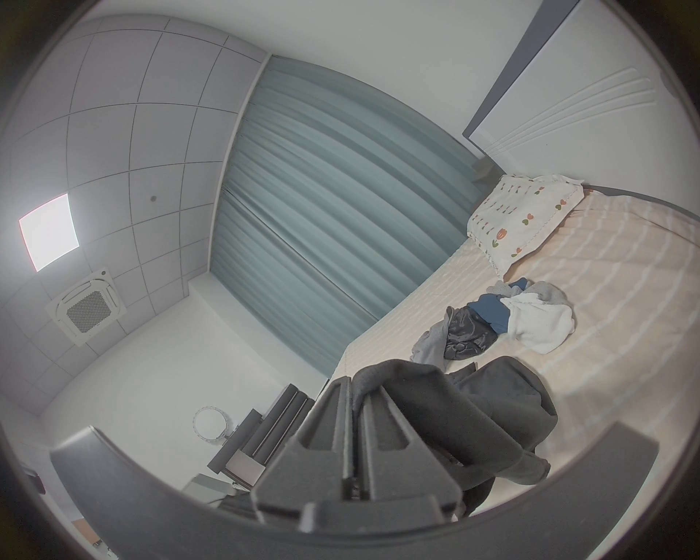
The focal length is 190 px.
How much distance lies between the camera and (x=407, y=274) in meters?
1.69

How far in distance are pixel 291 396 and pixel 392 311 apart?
7.021 feet

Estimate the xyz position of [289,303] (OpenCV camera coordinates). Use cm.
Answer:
(-80.0, 30.8, 246.3)

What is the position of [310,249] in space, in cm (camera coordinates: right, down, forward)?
(-41.0, -32.6, 195.8)

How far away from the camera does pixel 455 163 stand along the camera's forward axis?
1.16m

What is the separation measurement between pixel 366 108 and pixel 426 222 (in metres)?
1.06

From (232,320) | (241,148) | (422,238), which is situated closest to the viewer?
(422,238)

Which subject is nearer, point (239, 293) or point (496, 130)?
point (496, 130)

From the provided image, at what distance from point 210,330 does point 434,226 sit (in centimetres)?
351.9

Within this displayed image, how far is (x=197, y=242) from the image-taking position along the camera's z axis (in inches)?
91.21

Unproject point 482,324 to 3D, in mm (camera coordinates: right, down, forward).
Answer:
(365, 121, 447)

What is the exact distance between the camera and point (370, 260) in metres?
1.76

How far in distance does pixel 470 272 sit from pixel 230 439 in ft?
9.83

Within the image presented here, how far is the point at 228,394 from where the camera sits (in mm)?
2236

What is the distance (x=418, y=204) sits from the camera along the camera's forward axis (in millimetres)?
1394

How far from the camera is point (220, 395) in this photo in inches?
85.32

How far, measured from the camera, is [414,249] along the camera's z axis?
1568 mm

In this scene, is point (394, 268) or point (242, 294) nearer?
point (394, 268)

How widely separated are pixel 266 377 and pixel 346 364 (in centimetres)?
197.8

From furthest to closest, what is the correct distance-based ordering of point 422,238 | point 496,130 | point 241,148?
1. point 241,148
2. point 422,238
3. point 496,130

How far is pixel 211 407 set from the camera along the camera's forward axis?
2.00m

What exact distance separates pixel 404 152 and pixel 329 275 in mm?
1362

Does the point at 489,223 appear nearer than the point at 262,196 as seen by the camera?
Yes
